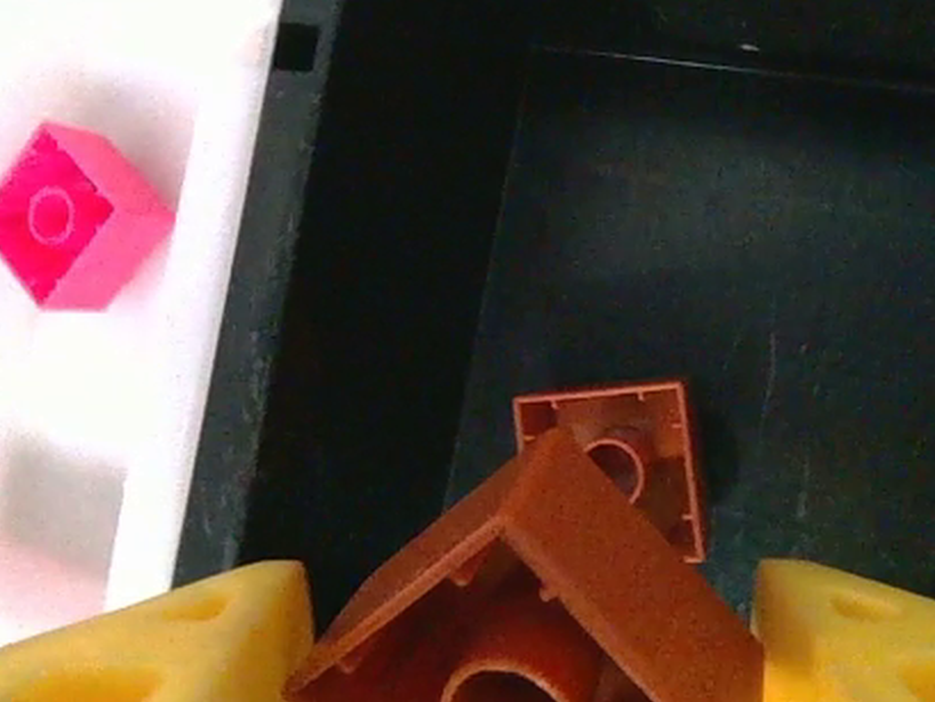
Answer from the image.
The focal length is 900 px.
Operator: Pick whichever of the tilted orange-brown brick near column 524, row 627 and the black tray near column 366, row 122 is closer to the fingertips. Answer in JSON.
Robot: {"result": "tilted orange-brown brick"}
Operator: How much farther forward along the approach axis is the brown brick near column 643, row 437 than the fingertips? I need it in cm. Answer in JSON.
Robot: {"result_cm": 6.4}
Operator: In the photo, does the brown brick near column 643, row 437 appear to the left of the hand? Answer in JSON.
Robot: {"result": false}
